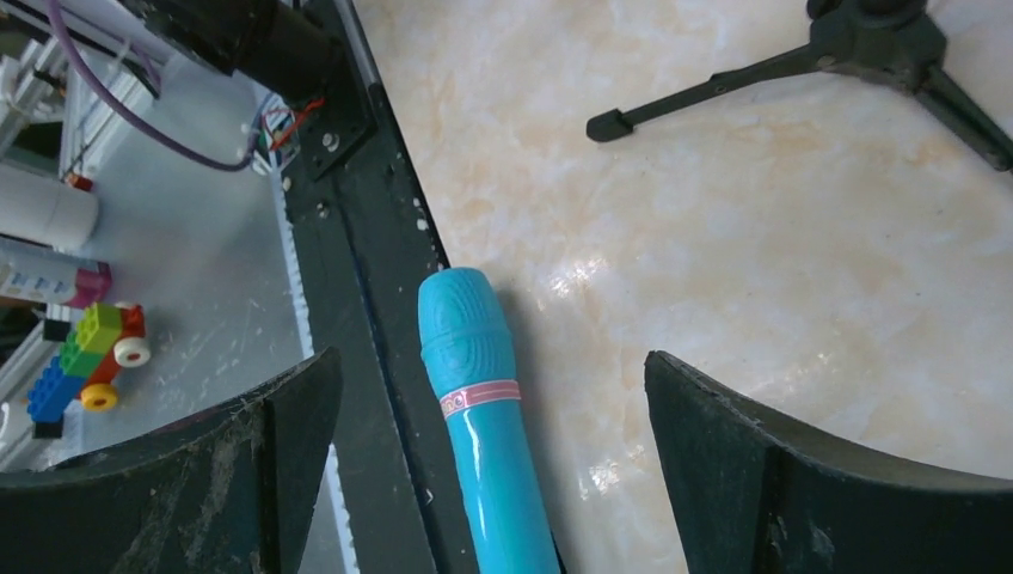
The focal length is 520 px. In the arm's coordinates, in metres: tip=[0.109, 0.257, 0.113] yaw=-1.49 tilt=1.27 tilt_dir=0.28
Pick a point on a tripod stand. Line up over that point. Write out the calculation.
Tripod stand: at (877, 41)
Going straight down, the gripper lands at: (622, 402)
Error right in the picture ≈ 0.116 m
Error up in the picture ≈ 0.109 m
Picture right, in the arm's axes = (cos(yaw), sin(yaw)) = (cos(-1.49), sin(-1.49)) = (0.081, -0.997)
Picture up, in the arm's axes = (-sin(yaw), cos(yaw)) = (0.997, 0.081)
Move = error right × picture right + error up × picture up = 0.116 × (0.081, -0.997) + 0.109 × (0.997, 0.081) = (0.118, -0.107) m
New position = tip + move = (0.109, 0.257) + (0.118, -0.107) = (0.227, 0.150) m
Distance to move = √(0.118² + (-0.107)²) = 0.159 m
Lined up to begin with (within 0.02 m)? 0.159 ≥ 0.02, so no
